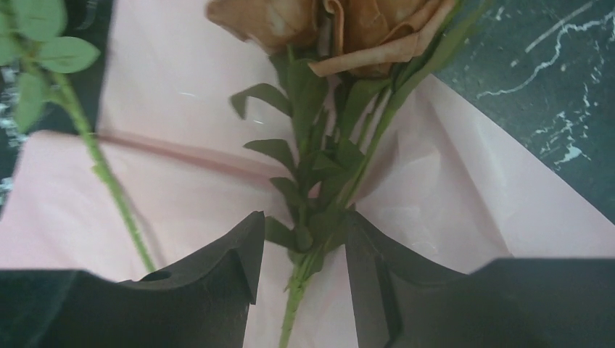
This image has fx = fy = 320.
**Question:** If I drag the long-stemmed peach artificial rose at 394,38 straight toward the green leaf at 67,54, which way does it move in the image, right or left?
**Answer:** left

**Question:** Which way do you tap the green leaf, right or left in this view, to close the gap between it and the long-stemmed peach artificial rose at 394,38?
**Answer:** right

